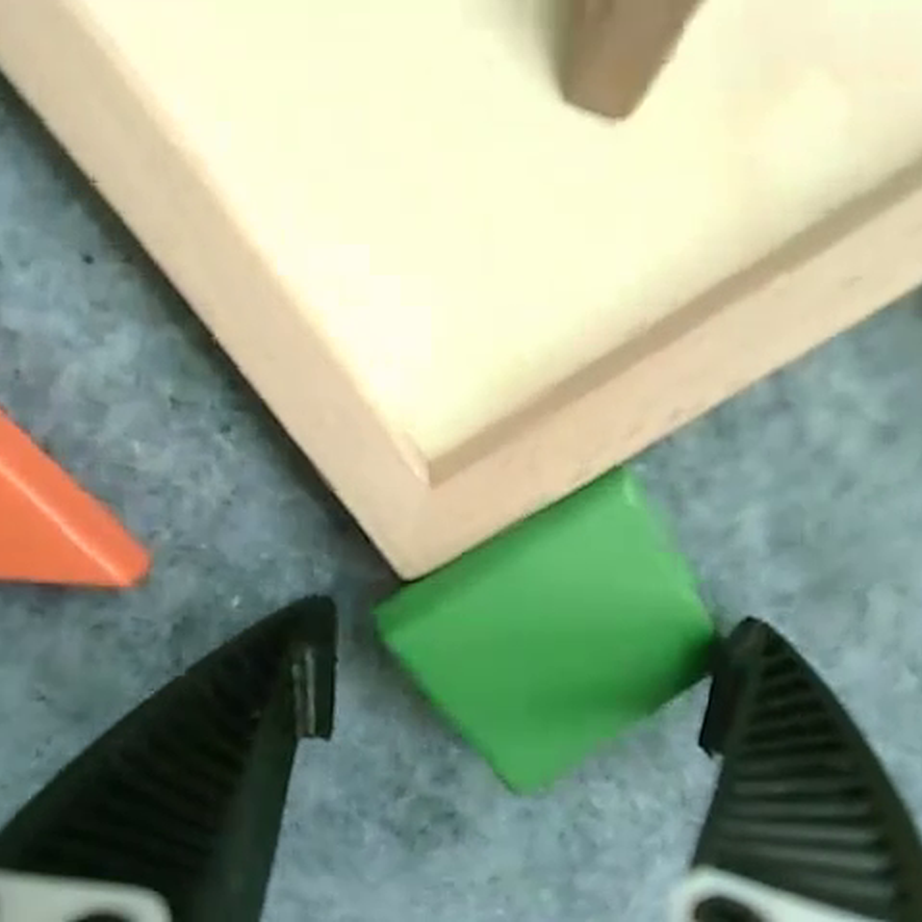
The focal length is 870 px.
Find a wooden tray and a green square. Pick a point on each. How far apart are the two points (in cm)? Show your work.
Wooden tray: at (478, 285), depth ≈ 10.0 cm
Green square: at (559, 632), depth ≈ 10.6 cm
Gap across the image ≈ 4.2 cm
Depth gap = 10.6 − 10.0 = 0.6 cm
Total distance = √(gap across the image² + depth gap²) = √(4.2² + 0.6²) = 4.2 cm
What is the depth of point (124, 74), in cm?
8.7
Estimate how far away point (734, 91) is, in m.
0.09
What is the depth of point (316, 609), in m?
0.11
